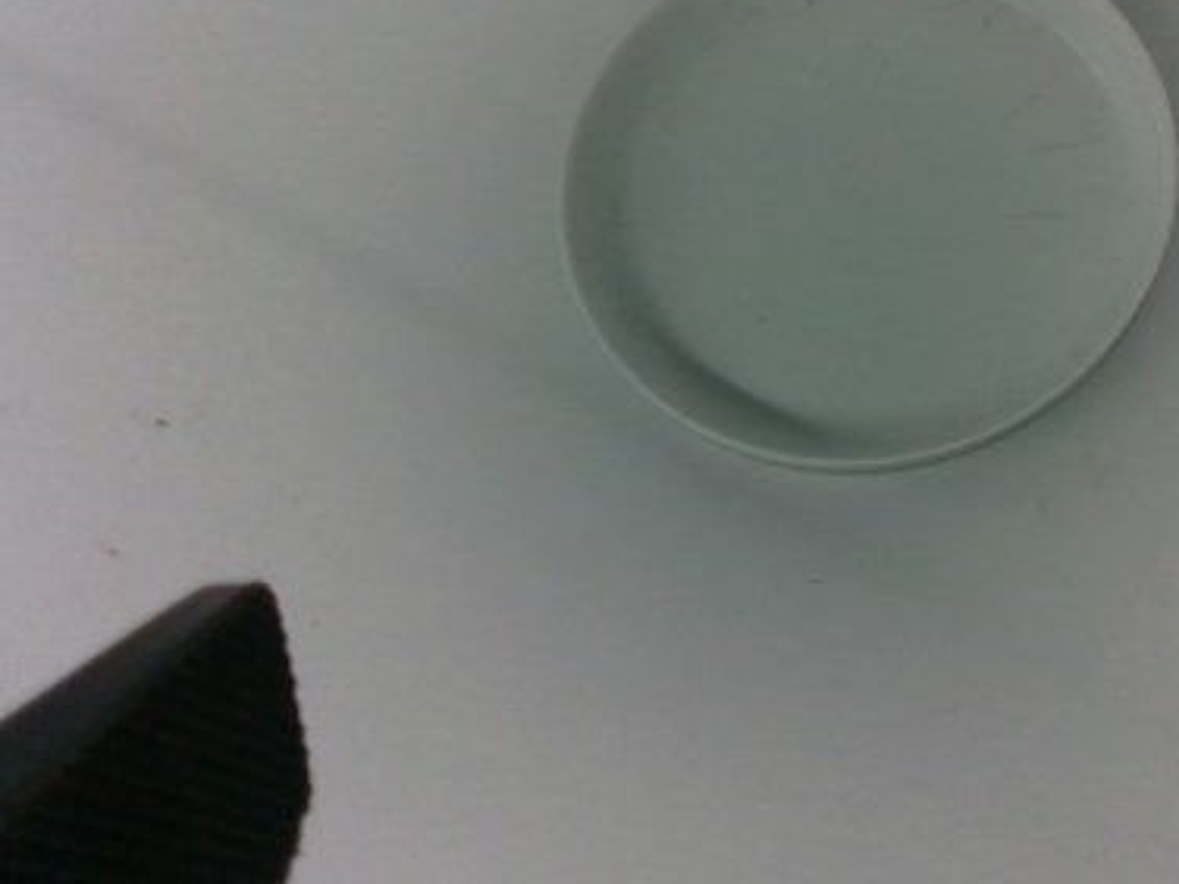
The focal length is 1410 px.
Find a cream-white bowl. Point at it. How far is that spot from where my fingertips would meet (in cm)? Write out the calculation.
Where the fingertips would meet: pixel (869, 709), depth ≈ 11.9 cm
Cream-white bowl: pixel (867, 180), depth ≈ 44.3 cm
Forward = object depth - fingertip depth = 44.3 - 11.9 = 32.4 cm
Right of the fingertips ≈ 1.9 cm
Down from the fingertips ≈ -7.8 cm
Distance = √(forward² + right² + down²) = √(32.4² + 1.9² + (-7.8)²) = 33.4 cm
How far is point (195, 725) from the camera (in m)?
0.103
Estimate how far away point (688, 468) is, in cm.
41.9
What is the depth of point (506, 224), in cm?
45.7
